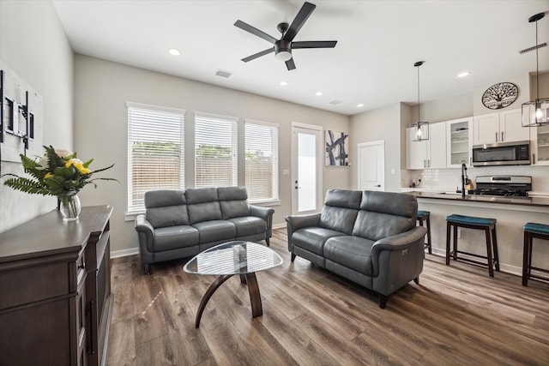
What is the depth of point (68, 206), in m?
1.65
